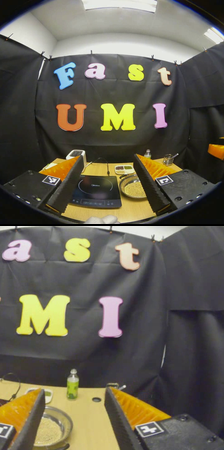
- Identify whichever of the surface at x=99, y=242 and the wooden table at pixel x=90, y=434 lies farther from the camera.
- The surface at x=99, y=242
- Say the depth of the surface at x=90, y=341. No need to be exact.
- ~988 mm
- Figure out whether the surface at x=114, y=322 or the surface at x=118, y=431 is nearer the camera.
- The surface at x=118, y=431
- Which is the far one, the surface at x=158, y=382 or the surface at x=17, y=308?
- The surface at x=158, y=382
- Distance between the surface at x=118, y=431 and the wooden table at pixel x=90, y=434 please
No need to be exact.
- ~545 mm
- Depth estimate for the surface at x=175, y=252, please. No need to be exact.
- ~912 mm
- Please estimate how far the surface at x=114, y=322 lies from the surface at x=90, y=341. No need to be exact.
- ~227 mm
